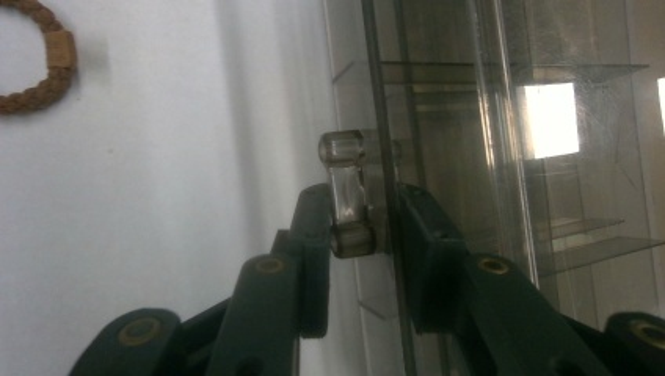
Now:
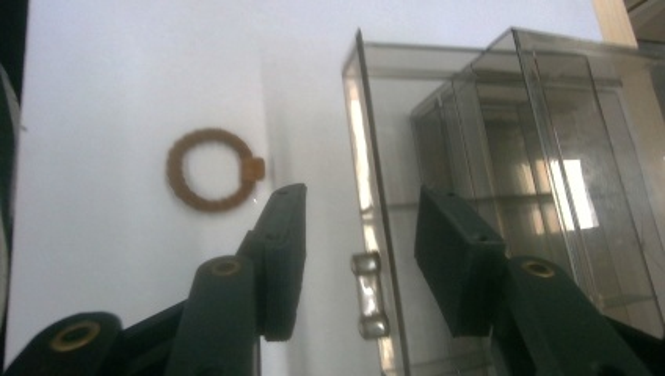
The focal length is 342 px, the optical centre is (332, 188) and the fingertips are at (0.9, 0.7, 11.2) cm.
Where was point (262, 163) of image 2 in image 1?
[72, 39]
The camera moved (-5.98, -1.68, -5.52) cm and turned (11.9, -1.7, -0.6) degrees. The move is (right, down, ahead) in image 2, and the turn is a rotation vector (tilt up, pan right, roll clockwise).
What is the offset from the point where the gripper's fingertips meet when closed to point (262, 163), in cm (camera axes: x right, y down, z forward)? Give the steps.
Same point in image 1: (72, 39)
Lens distortion: small
Without the rotation = (72, 39) rotated by (-11.9, 1.7, 0.6) degrees = (105, 117)
Disparity in x = 105 − 262 = -157 px
Pixels from centre = 105 − 332 = -227 px
Depth = (focal length × move right − pixels from centre × move ahead) ÷ disparity = (342 × (-5.98) − (-227) × (-5.52)) ÷ (-157) = (-2045.16 − 1253.04) ÷ (-157) = -3298.2 ÷ (-157) = 21.0 cm
Right of the camera = (x − centre x) × depth ÷ focal length = (262 − 332) × 21.0 ÷ 342 = -4.3 cm
Down from the camera = (y − centre y) × depth ÷ focal length = (163 − 188) × 21.0 ÷ 342 = -1.5 cm
From the fingertips = (right, down, depth) − fingertips = (-4.3, -1.5, 21.0) − (0.9, 0.7, 11.2) = (-5.2, -2.2, 9.8) cm
Between the fingers? no
